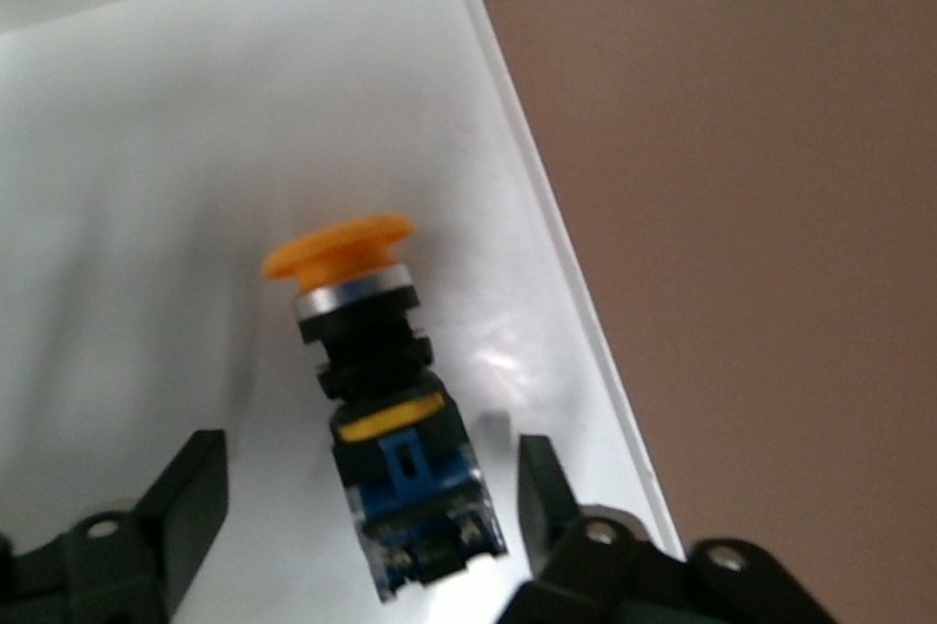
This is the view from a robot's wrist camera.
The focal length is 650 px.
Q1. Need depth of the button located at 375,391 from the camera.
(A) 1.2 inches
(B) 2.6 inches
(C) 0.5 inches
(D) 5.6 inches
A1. (D) 5.6 inches

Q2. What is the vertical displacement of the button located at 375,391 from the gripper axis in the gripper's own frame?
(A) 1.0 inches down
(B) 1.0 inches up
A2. (B) 1.0 inches up

